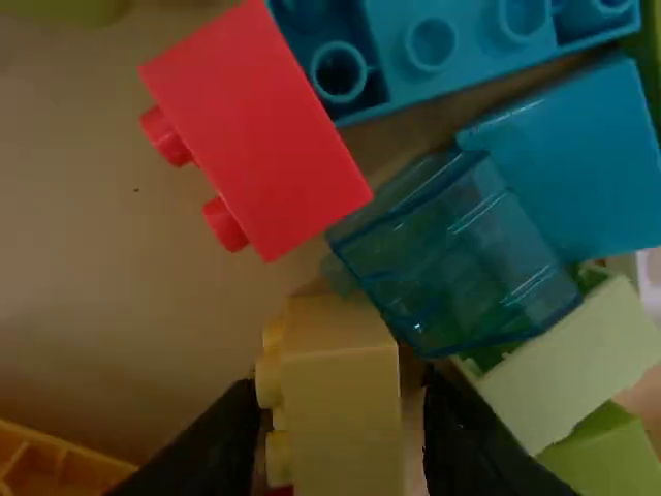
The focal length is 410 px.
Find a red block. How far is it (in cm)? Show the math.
Pixel: (258, 124)
Endpoints: (185, 38), (310, 238)
Size in pixels = sqrt((310 - 185)^2 + (238 - 38)^2) = 236 px
Physical size ≈ 3.1 cm
Distance from the camera = focal length * physical size / size in pixels = 410 * 3.1 / 236 = 5.4 cm
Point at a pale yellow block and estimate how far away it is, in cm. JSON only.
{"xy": [340, 414], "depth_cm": 6.4}
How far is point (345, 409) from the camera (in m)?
0.06
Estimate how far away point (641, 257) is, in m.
0.09
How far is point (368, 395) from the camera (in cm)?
6.4
